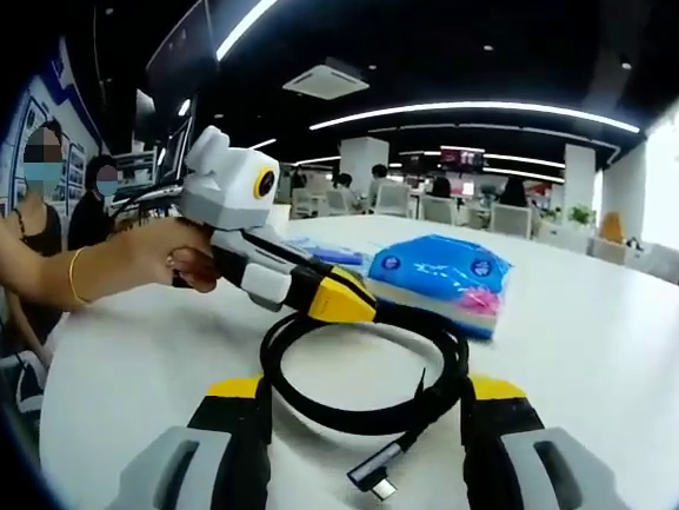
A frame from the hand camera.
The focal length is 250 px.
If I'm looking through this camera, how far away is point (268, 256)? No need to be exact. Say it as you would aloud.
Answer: One hundred eighty millimetres.
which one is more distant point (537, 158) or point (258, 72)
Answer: Point (537, 158).
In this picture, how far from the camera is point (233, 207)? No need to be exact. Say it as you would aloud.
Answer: One hundred seventy-nine millimetres.
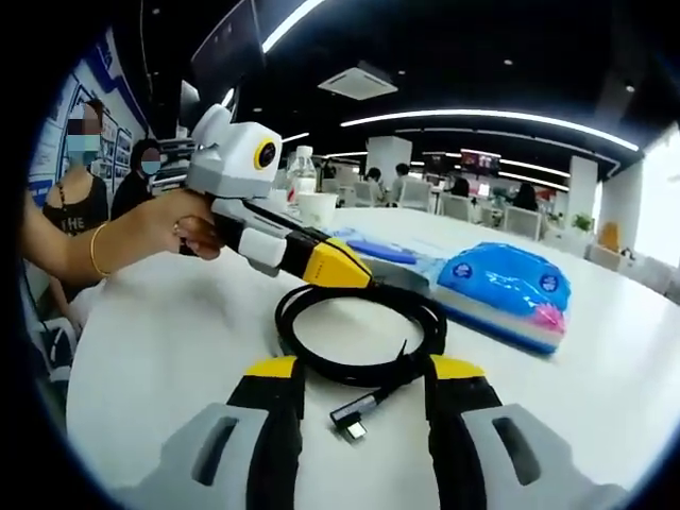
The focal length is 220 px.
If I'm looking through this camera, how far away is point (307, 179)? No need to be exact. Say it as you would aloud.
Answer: Four hundred fifteen millimetres.
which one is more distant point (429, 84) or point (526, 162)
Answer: Point (526, 162).
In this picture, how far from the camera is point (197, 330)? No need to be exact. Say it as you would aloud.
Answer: One hundred forty-three millimetres.
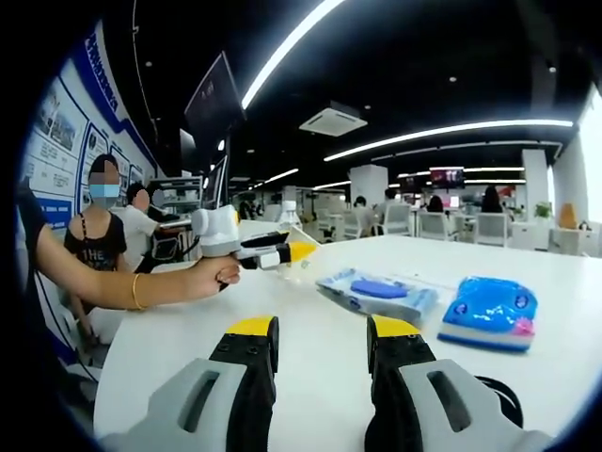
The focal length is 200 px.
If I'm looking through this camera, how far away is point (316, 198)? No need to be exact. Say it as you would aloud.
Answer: Five thousand one hundred fifty-five millimetres.
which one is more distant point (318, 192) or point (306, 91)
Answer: Point (318, 192).
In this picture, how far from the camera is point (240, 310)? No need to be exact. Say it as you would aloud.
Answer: Three hundred six millimetres.
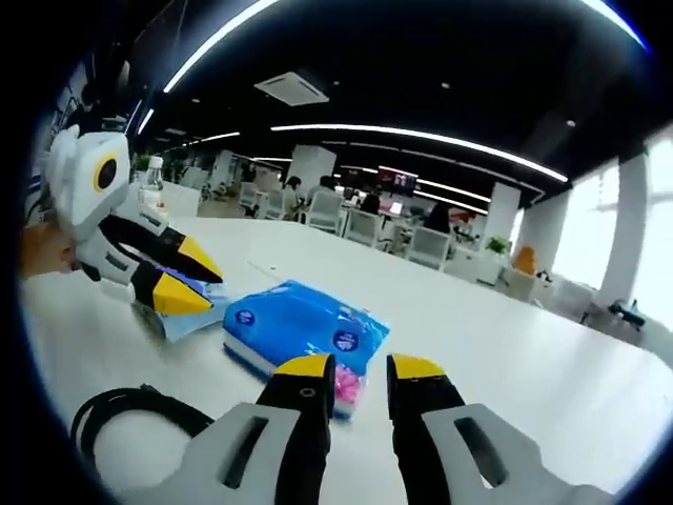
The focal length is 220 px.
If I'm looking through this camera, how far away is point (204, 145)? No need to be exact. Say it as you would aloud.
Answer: Four thousand seventy-three millimetres.
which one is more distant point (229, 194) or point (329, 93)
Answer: Point (229, 194).
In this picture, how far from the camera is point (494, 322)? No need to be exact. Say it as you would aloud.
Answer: Four hundred thirty-eight millimetres.
